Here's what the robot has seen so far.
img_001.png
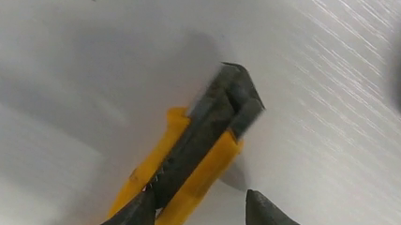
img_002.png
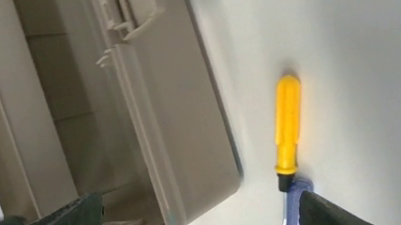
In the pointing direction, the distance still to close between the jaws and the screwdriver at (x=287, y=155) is 0.11m.
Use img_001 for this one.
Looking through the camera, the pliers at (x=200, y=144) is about 0.13m away.
